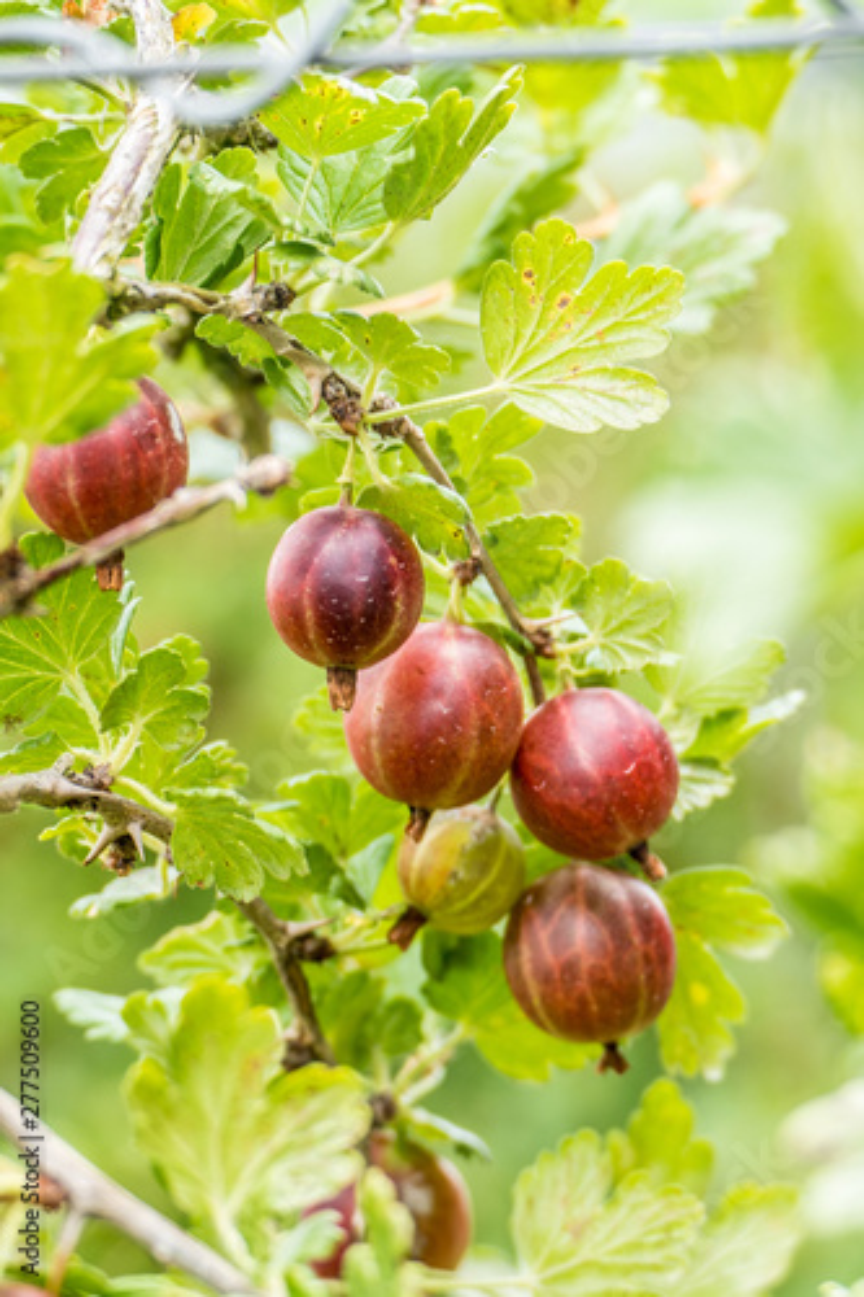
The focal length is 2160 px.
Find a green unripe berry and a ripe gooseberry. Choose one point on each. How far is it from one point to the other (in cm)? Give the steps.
Green unripe berry: at (463, 870), depth ≈ 25.0 cm
Ripe gooseberry: at (590, 955), depth ≈ 24.6 cm
Gap in the image plane ≈ 1.7 cm
Depth gap = 25.0 - 24.6 = 0.4 cm
Total distance = √(gap in the image plane² + depth gap²) = √(1.7² + 0.4²) = 1.7 cm
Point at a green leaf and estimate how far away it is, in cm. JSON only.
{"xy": [242, 1116], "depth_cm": 20.1}
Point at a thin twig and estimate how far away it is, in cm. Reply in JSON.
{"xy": [481, 556], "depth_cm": 24.0}
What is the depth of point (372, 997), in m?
0.27
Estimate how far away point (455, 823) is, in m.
0.26
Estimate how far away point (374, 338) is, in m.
0.22
